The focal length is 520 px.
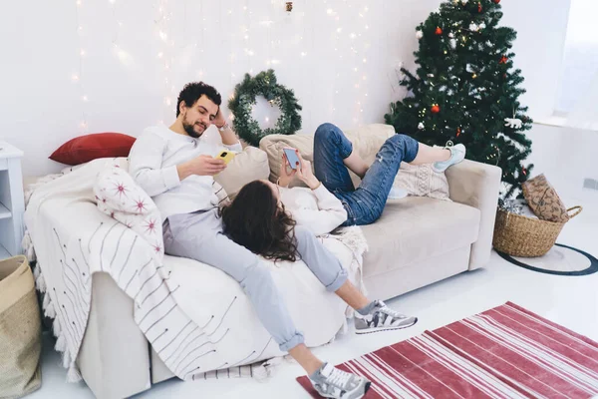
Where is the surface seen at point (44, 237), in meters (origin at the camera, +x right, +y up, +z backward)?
(-0.89, -0.13, -1.83)

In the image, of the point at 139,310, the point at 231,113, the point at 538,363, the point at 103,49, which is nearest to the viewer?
the point at 139,310

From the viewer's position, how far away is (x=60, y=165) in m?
2.45

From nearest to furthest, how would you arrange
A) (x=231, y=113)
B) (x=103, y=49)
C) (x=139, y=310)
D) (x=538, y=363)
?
(x=139, y=310)
(x=538, y=363)
(x=103, y=49)
(x=231, y=113)

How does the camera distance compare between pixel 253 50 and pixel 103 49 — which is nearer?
pixel 103 49

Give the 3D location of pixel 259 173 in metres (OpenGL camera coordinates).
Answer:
(-0.19, 0.13, -2.50)

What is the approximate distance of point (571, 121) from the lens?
4.02 meters

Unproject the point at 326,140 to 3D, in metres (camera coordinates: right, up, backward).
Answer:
(0.13, 0.29, -2.57)

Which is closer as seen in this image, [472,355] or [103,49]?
[472,355]

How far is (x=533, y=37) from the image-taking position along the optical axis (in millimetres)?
4215

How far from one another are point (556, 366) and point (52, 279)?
189 centimetres

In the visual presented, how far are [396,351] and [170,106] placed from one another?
5.33ft

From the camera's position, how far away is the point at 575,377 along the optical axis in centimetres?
194

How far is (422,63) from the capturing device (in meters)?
3.40

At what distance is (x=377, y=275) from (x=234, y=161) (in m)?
0.84

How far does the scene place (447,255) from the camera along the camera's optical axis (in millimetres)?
2598

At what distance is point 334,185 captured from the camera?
2.62 m

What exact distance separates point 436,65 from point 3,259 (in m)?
2.65

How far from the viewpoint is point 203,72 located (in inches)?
108

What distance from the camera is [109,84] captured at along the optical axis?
250cm

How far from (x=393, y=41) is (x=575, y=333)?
2.16m

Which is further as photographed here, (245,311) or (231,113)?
(231,113)

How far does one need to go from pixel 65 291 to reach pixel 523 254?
2.46m
